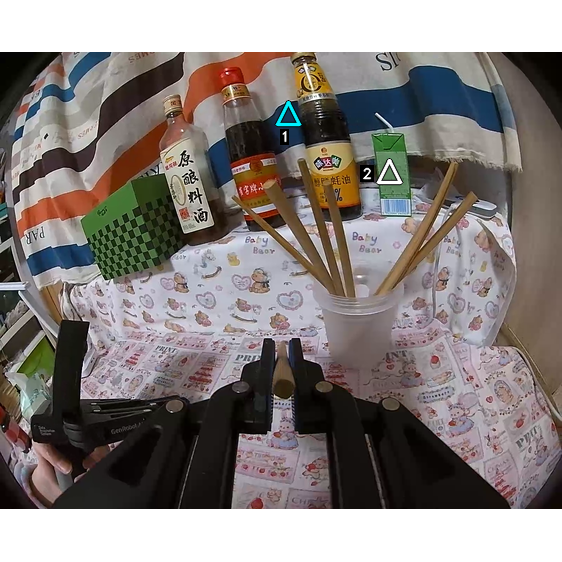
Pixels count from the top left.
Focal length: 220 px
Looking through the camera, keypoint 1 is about 21.8 centimeters away.
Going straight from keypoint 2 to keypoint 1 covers 15.2 centimeters.
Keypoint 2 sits 20.6 centimeters from the camera.
